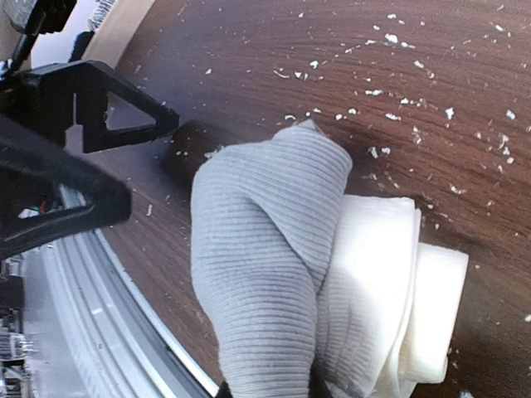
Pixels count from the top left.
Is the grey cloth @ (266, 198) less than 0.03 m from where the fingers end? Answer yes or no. No.
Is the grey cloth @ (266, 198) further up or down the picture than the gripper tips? Up.
